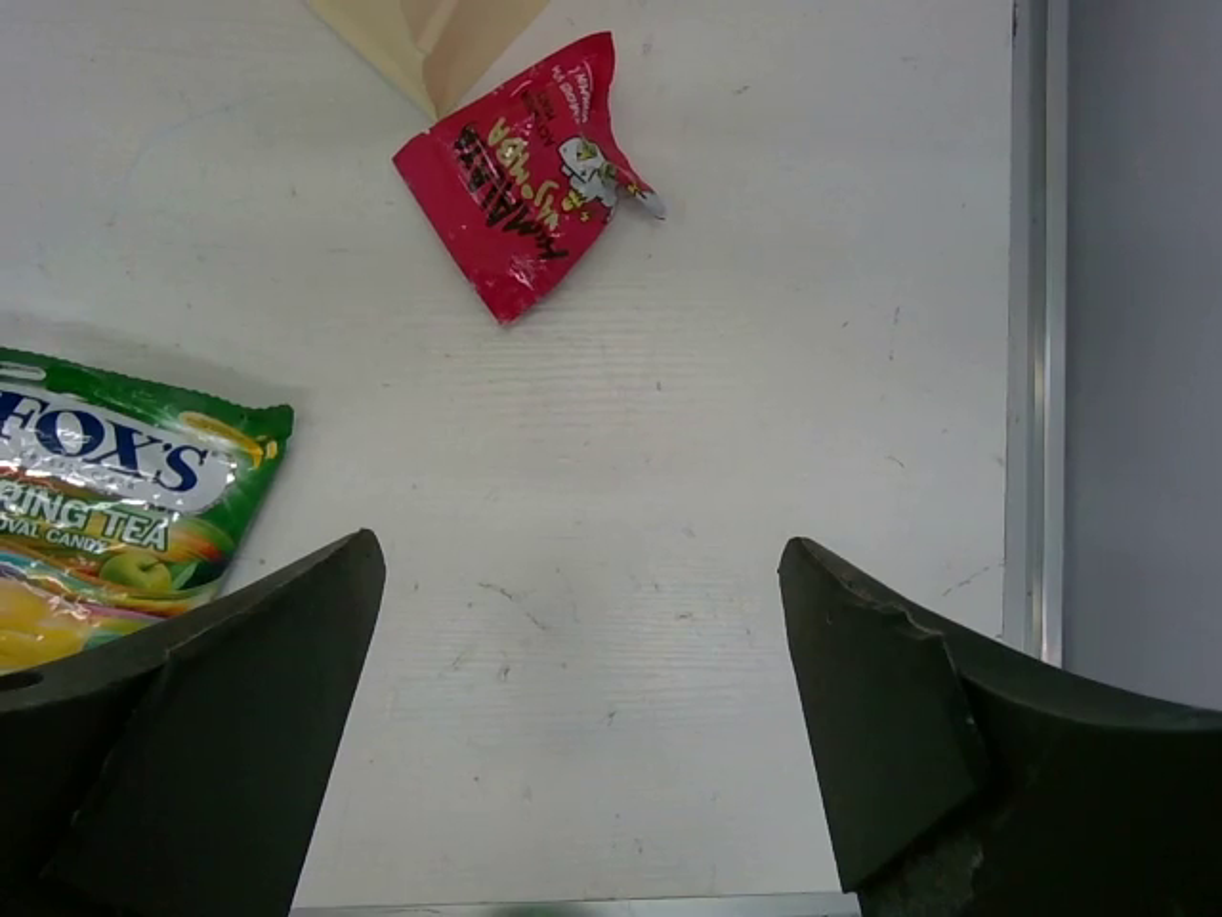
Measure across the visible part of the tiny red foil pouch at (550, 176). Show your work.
True size ≈ 7.6 cm
Edges: (496, 89), (593, 245)
Size in the image = sqrt((593 - 496)^2 + (245 - 89)^2) = 184 px
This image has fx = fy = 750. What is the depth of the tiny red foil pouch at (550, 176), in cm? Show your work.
Distance = focal length * true size / size in the image = 750 * 7.6 / 184 = 31.0 cm
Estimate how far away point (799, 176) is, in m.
0.331
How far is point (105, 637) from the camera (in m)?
0.285
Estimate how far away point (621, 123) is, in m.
0.326
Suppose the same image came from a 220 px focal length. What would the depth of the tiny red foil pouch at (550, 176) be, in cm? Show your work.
Distance = focal length * true size / size in the image = 220 * 7.6 / 184 = 9.1 cm
